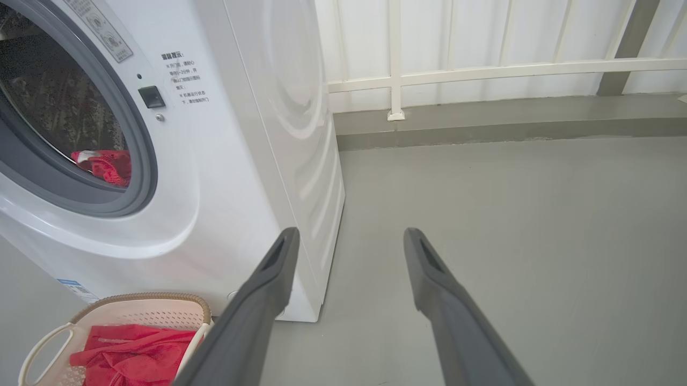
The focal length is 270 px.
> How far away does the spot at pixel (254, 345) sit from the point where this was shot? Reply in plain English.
The distance from the camera to the spot at pixel (254, 345) comes out to 6.2 cm.
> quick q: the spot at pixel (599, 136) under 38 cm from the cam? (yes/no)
no
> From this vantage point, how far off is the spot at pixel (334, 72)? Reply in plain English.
Along the camera's viewing axis, the spot at pixel (334, 72) is 104.9 cm out.
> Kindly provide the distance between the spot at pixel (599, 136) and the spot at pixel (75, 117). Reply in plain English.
The segment joining the spot at pixel (599, 136) and the spot at pixel (75, 117) has a length of 143.0 cm.
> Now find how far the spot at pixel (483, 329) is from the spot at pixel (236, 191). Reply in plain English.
In the real scene, the spot at pixel (236, 191) and the spot at pixel (483, 329) are separated by 30.0 cm, point to point.
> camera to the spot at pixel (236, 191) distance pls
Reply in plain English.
The estimated depth of the spot at pixel (236, 191) from the camera is 31.3 cm.
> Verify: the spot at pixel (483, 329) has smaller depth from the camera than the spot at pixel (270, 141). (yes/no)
yes
